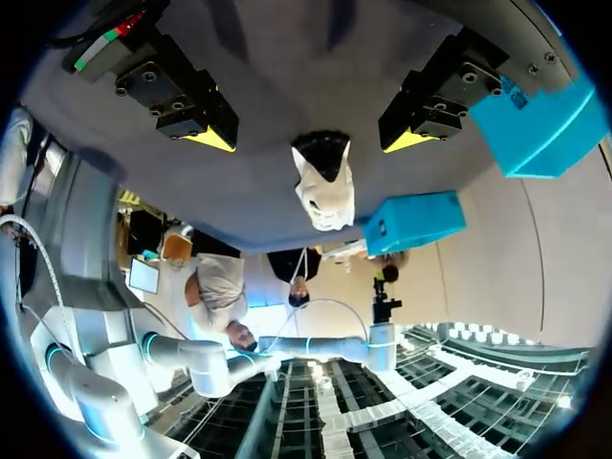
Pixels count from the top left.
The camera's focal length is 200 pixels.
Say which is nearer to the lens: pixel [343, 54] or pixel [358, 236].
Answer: pixel [343, 54]
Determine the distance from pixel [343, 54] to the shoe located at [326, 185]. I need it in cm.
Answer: 17.3
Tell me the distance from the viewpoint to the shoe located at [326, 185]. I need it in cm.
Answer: 27.2
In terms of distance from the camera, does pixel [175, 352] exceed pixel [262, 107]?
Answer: yep
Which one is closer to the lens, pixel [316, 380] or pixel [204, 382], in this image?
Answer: pixel [204, 382]
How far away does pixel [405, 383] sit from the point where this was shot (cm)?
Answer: 300.2
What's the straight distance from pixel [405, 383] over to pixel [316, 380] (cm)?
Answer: 240.5
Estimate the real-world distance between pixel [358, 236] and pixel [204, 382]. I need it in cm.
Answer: 101.3
